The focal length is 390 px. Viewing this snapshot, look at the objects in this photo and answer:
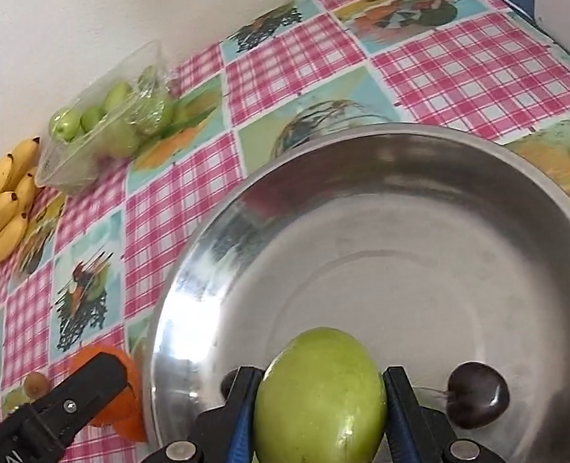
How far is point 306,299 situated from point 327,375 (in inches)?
4.62

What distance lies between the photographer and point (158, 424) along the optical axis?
18.0 cm

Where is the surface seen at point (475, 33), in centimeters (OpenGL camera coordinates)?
(14.2, 16.0, -25.0)

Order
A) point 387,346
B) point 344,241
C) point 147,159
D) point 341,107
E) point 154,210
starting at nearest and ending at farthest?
point 387,346
point 344,241
point 341,107
point 154,210
point 147,159

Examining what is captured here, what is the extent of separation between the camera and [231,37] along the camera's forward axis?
42.1 centimetres

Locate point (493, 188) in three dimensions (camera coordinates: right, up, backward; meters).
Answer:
(0.099, 0.023, -0.168)

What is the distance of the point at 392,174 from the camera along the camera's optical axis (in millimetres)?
208

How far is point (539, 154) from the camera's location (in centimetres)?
18.3

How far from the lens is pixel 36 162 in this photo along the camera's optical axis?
48.8 cm

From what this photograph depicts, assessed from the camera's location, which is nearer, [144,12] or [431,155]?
[431,155]

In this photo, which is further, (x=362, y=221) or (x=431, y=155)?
(x=362, y=221)

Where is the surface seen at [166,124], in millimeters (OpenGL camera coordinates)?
(-120, 109, -372)

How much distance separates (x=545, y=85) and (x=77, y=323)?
1.352 ft

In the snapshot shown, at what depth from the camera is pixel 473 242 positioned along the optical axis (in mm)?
178

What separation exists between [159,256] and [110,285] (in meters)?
0.060

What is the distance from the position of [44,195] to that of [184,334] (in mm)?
425

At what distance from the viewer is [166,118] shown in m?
0.365

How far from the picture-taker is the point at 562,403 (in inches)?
4.63

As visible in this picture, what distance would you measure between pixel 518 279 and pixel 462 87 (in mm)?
141

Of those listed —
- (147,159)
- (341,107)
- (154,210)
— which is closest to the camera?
(341,107)

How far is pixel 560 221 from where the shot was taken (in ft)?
0.444

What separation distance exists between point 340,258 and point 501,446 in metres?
0.128

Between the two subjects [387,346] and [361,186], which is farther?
[361,186]
